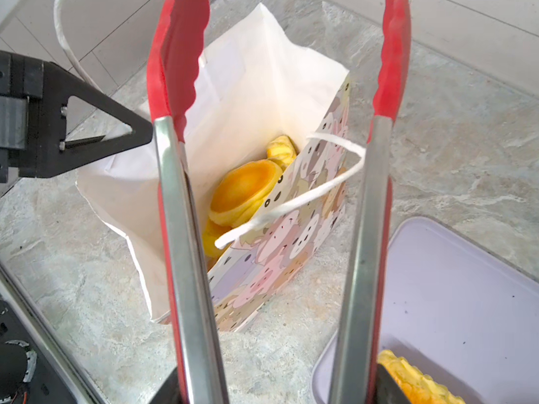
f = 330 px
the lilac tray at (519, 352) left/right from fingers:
right by 289 mm
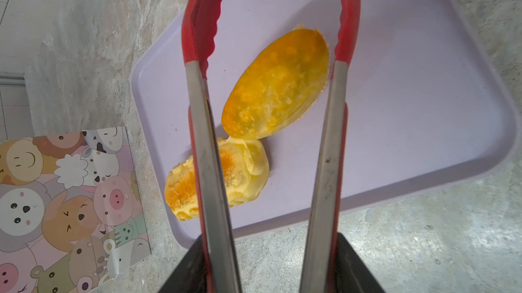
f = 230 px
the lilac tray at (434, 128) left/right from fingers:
right by 125 mm
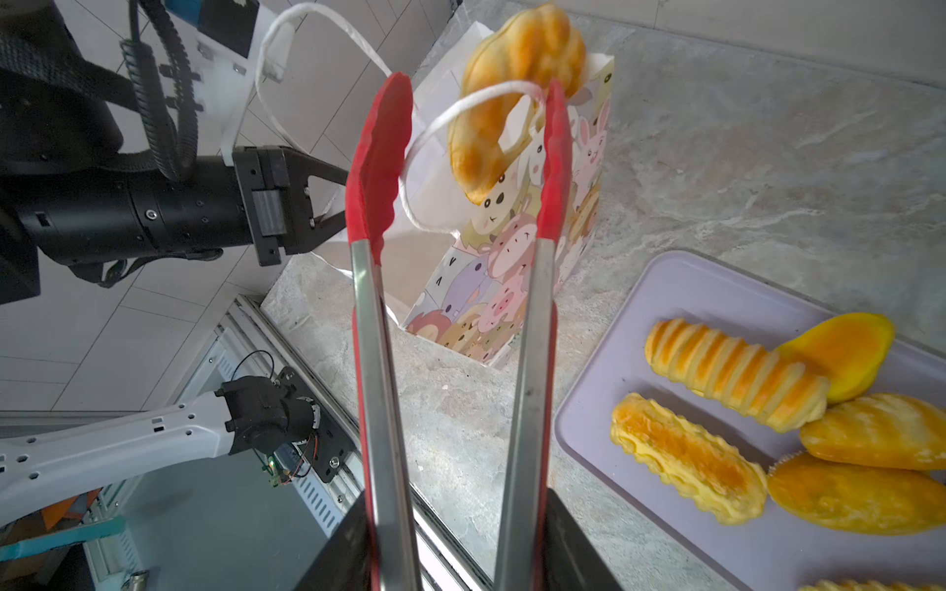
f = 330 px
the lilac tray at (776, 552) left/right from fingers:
right by 313 mm
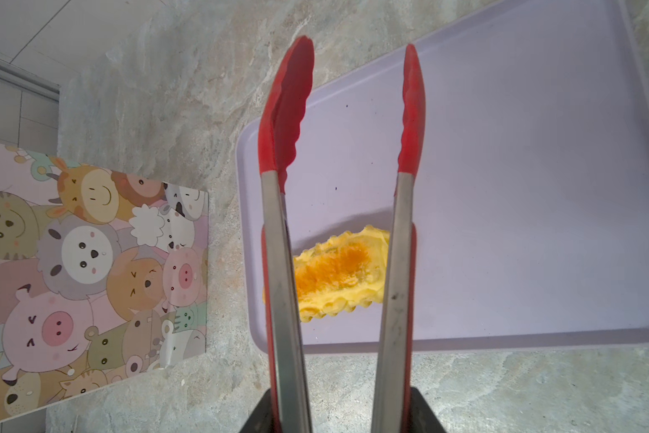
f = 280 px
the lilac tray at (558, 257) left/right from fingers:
right by 171 mm
